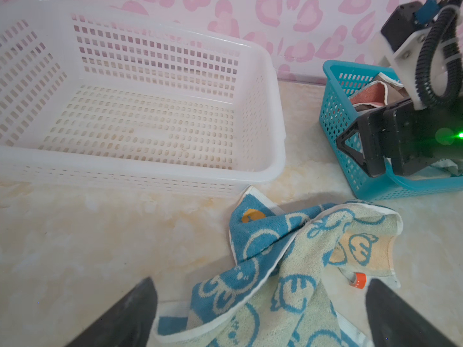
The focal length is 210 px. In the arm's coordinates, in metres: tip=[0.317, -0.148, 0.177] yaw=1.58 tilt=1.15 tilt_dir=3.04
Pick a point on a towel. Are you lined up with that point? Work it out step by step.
Towel: at (261, 311)
Going straight down, the gripper lands at: (224, 321)
Gap right in the image ~ 0.039 m
Gap up in the image ~ 0.010 m
Image right, in the arm's axes = (cos(yaw), sin(yaw)) = (cos(1.58), sin(1.58)) = (-0.009, 1.000)
Image up, in the arm's axes = (-sin(yaw), cos(yaw)) = (-1.000, -0.009)
Move = gap right * image right + gap up * image up = 0.039 * (-0.009, 1.000) + 0.010 * (-1.000, -0.009) = (-0.010, 0.039) m
Target = tip + move = (0.317, -0.148) + (-0.010, 0.039) = (0.307, -0.109) m
Distance to move = sqrt((-0.010)**2 + 0.039**2) = 0.040 m
Lined up (within 0.02 m)? 0.040 >= 0.02, so no
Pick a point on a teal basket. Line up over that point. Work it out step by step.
Teal basket: at (348, 77)
Going straight down, the gripper lands at: (224, 321)
Gap right in the image ~ 0.202 m
Gap up in the image ~ 0.371 m
Image right, in the arm's axes = (cos(yaw), sin(yaw)) = (cos(1.58), sin(1.58)) = (-0.009, 1.000)
Image up, in the arm's axes = (-sin(yaw), cos(yaw)) = (-1.000, -0.009)
Move = gap right * image right + gap up * image up = 0.202 * (-0.009, 1.000) + 0.371 * (-1.000, -0.009) = (-0.373, 0.199) m
Target = tip + move = (0.317, -0.148) + (-0.373, 0.199) = (-0.056, 0.051) m
Distance to move = sqrt((-0.373)**2 + 0.199**2) = 0.423 m
Lined up already (within 0.02 m)? 0.423 >= 0.02, so no
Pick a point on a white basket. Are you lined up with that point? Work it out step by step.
White basket: at (106, 98)
Going straight down, the gripper lands at: (224, 321)
Gap right in the image ~ -0.212 m
Gap up in the image ~ 0.284 m
Image right, in the arm's axes = (cos(yaw), sin(yaw)) = (cos(1.58), sin(1.58)) = (-0.009, 1.000)
Image up, in the arm's axes = (-sin(yaw), cos(yaw)) = (-1.000, -0.009)
Move = gap right * image right + gap up * image up = -0.212 * (-0.009, 1.000) + 0.284 * (-1.000, -0.009) = (-0.282, -0.215) m
Target = tip + move = (0.317, -0.148) + (-0.282, -0.215) = (0.035, -0.363) m
Distance to move = sqrt((-0.282)**2 + (-0.215)**2) = 0.355 m
Lined up (within 0.02 m)? 0.355 >= 0.02, so no
